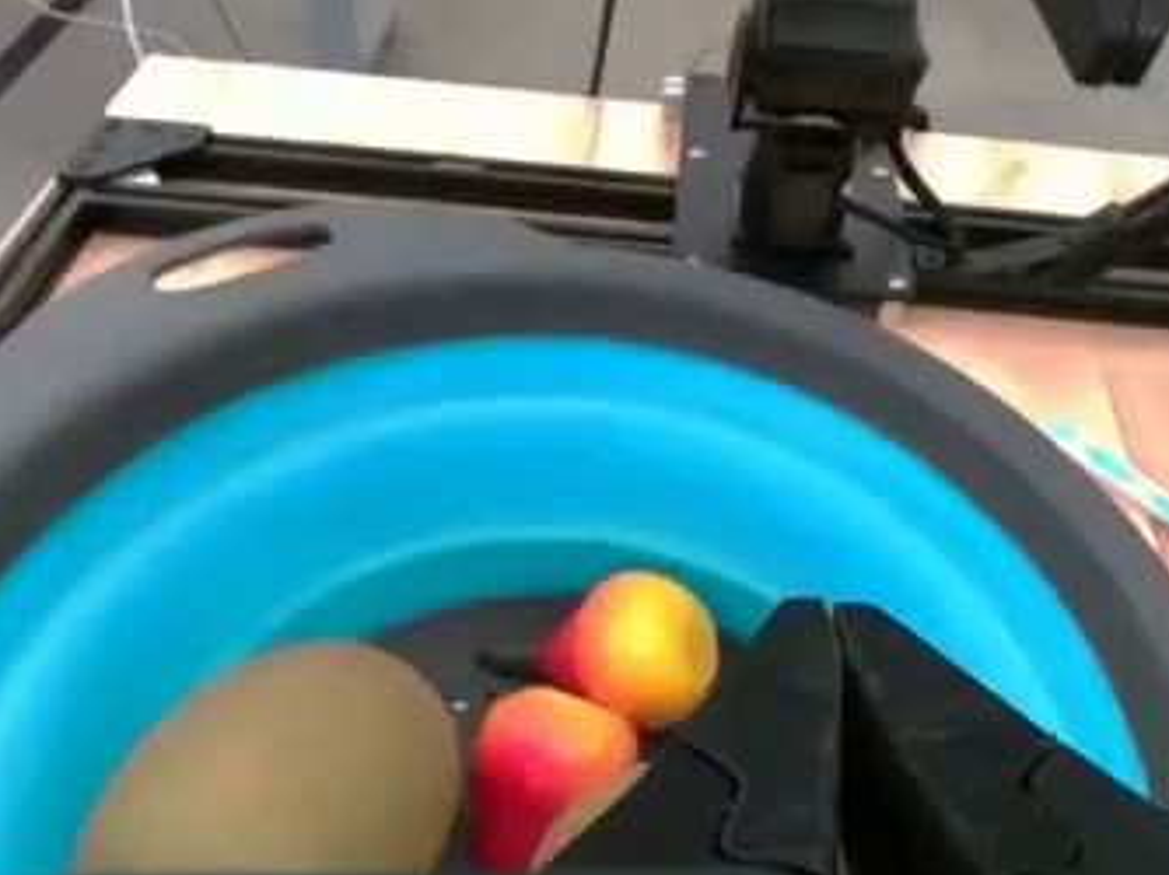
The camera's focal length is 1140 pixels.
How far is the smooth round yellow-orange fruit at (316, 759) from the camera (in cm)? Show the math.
Actual span ≈ 5.1 cm
Endpoints: (126, 762), (458, 758)
Span in the image = √((458 − 126)² + (762 − 758)²) = 332 px
Distance from the camera = focal length × actual span ÷ span in the image = 1140 × 5.1 ÷ 332 = 17.5 cm
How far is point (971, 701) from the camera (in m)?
0.082
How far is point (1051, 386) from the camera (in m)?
0.575
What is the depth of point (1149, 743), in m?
0.171
